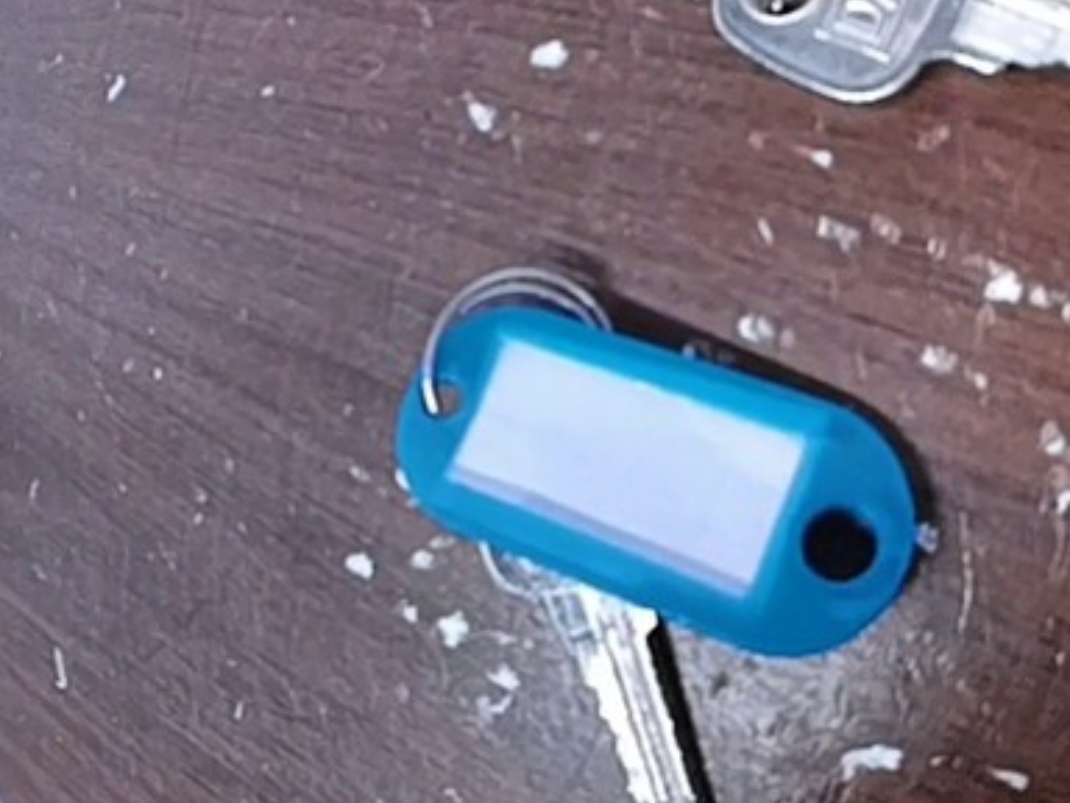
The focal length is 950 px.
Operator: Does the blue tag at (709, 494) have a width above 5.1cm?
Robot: No.
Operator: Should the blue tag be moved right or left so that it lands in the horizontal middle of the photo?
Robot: Left.
